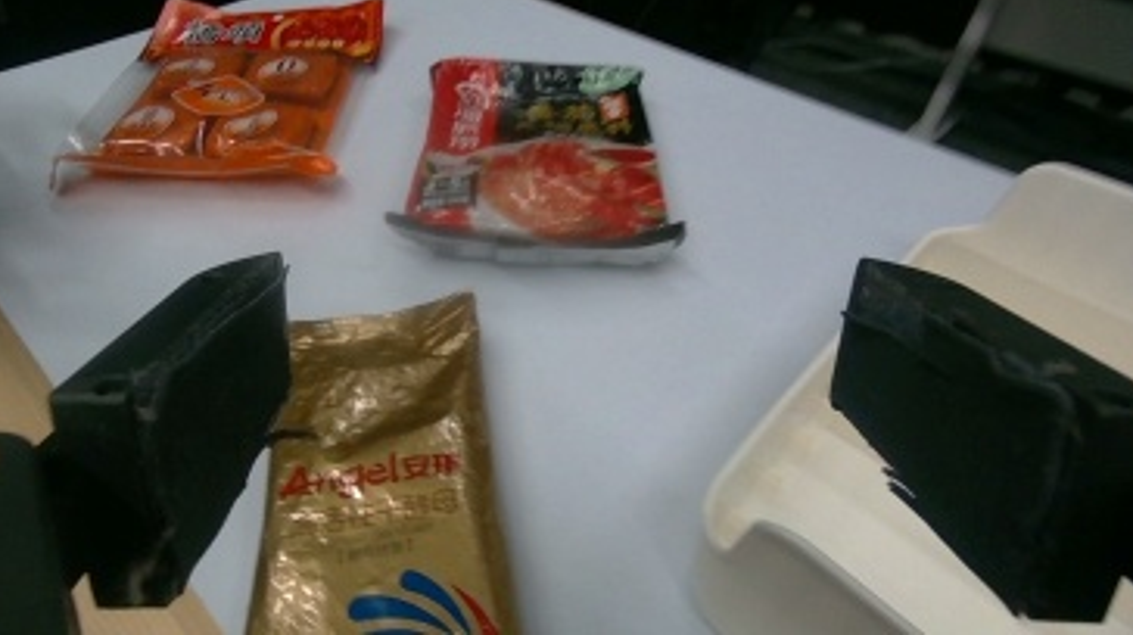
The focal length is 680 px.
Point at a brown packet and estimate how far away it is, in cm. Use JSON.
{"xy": [381, 555], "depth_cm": 22.5}
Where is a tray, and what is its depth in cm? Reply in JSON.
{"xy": [826, 564], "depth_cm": 16.2}
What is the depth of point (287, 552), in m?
0.23
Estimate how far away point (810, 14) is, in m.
2.16
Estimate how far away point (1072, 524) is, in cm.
6.1
